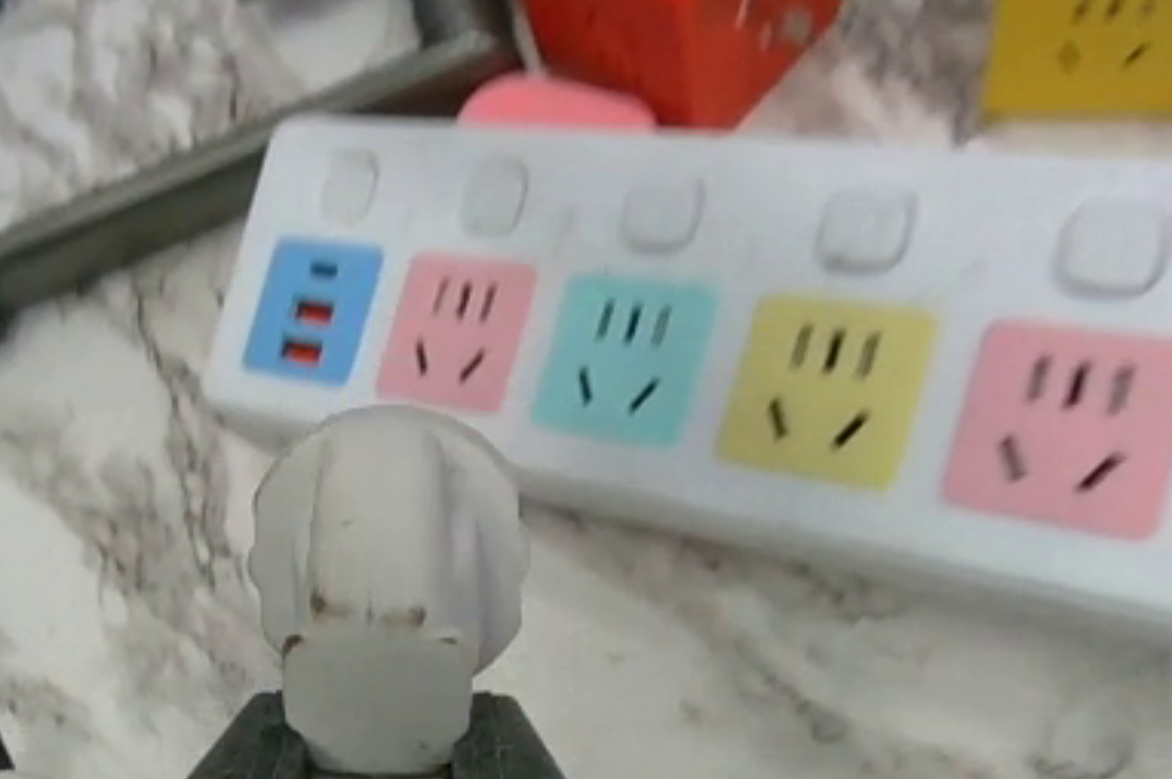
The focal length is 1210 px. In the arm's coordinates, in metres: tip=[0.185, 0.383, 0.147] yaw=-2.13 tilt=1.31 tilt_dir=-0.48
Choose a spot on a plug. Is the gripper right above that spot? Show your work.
Plug: at (388, 559)
Going straight down, the gripper lands at: (391, 723)
Gap right in the image: about 0.009 m
Gap up in the image: about 0.008 m
Image right, in the arm's axes = (cos(yaw), sin(yaw)) = (cos(-2.13), sin(-2.13)) = (-0.531, -0.848)
Image up, in the arm's axes = (-sin(yaw), cos(yaw)) = (0.848, -0.531)
Move = gap right * image right + gap up * image up = 0.009 * (-0.531, -0.848) + 0.008 * (0.848, -0.531) = (0.002, -0.012) m
Target = tip + move = (0.185, 0.383) + (0.002, -0.012) = (0.187, 0.371) m
Distance to move = sqrt(0.002^2 + (-0.012)^2) = 0.012 m
Lined up (within 0.02 m)? 0.012 < 0.02, so yes
